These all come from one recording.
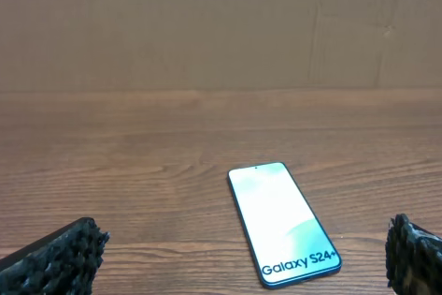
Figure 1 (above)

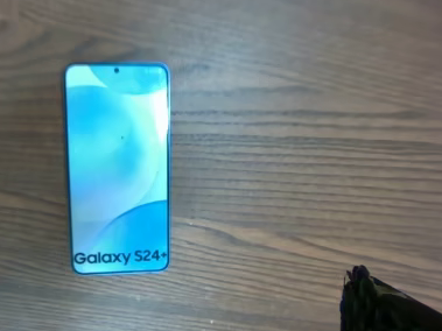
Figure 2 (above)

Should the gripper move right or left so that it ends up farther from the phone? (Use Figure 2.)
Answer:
right
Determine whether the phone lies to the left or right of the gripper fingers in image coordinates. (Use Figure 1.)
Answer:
right
